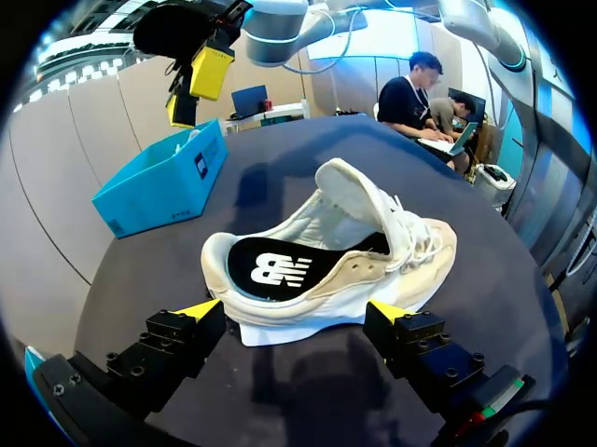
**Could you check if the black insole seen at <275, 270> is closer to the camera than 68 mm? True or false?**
false

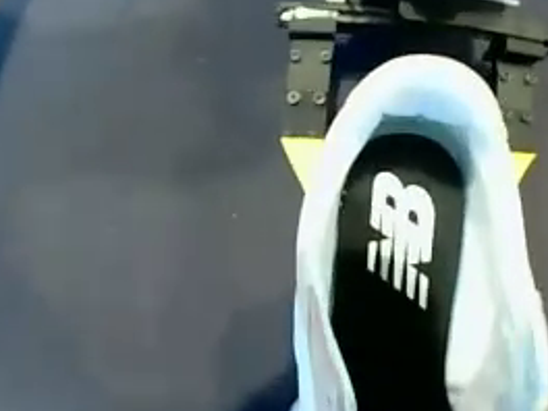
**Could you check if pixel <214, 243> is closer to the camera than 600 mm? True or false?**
true

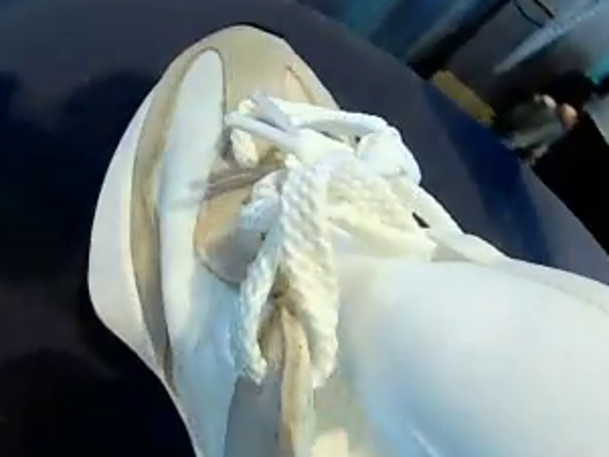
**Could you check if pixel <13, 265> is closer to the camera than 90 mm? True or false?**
false

